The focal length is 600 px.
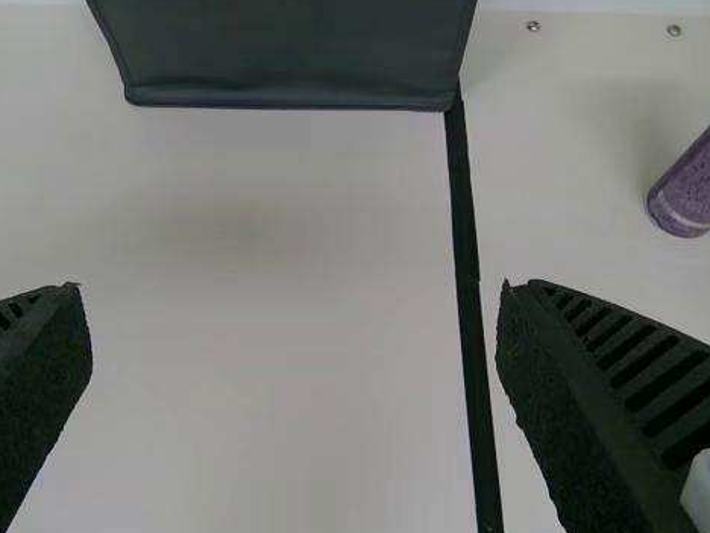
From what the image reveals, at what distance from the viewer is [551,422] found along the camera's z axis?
92 mm

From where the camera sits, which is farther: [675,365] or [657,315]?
[657,315]

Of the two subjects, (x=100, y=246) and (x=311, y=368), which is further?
(x=100, y=246)

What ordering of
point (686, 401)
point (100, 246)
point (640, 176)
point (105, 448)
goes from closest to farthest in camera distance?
point (686, 401) < point (105, 448) < point (100, 246) < point (640, 176)

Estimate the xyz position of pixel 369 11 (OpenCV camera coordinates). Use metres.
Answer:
(0.011, -0.192, 0.447)

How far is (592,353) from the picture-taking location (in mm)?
93

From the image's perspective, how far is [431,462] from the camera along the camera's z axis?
0.417 meters

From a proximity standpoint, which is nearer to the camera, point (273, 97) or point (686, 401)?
point (686, 401)

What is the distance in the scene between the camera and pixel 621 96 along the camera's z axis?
1.841 feet

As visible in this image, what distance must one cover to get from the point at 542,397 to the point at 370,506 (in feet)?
1.113

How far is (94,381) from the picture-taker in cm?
42.8

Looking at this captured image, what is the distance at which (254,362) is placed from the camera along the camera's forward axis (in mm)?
440

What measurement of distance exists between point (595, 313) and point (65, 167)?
0.504 m

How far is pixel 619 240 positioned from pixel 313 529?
1.084ft

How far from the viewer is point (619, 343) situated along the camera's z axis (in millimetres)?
91

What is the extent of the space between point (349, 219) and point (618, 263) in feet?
0.724

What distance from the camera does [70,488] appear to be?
0.398 m

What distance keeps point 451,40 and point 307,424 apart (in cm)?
31.8

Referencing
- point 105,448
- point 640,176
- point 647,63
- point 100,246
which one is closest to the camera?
point 105,448

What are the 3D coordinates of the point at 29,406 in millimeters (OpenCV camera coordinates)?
(-50, 21, 89)

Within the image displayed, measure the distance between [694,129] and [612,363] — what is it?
0.551 m

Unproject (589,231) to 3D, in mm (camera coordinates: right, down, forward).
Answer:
(194, -29, 499)

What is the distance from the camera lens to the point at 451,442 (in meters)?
0.423
